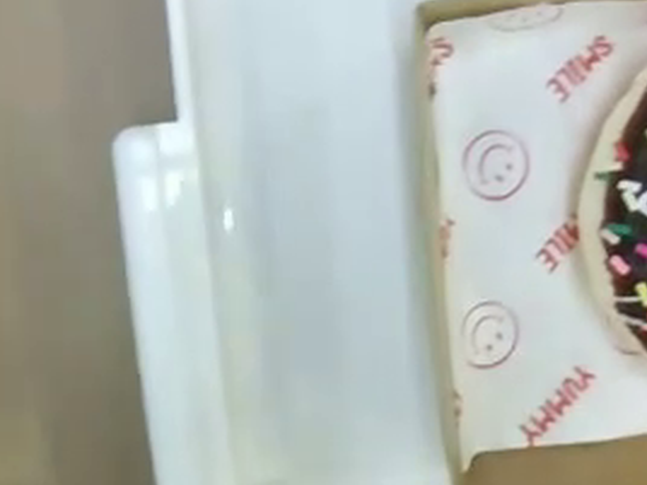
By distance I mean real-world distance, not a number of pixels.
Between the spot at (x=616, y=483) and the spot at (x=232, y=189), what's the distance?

Around 12.8 centimeters.

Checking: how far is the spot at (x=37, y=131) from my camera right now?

Around 21.4 centimeters.

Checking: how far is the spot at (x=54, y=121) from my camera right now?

Around 21.4 centimeters.

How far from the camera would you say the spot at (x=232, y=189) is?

Around 21.2 centimeters.

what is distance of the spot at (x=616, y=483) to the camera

Around 22.1 centimeters.

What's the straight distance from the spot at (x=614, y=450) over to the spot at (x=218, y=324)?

Around 11.6 centimeters.

